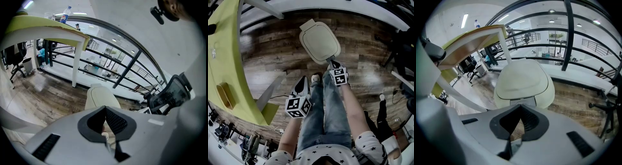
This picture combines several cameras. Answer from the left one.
Between the surface at (90,91) and the bin at (99,98), what's the distance? A rough figure will do.
Answer: About 4 inches.
Between the surface at (140,51) and the surface at (75,90), what's the distance? A rough figure will do.
Answer: About 46 inches.
Between the surface at (141,95) and the surface at (118,92), what's the distance? A rough figure will do.
Answer: About 38 inches.
Between the surface at (146,83) and the surface at (68,69), what's the distance? A rough figure will do.
Answer: About 156 inches.
How do the bin at (99,98) and the surface at (140,51) compare, which is closer to the camera?
Answer: The bin at (99,98).
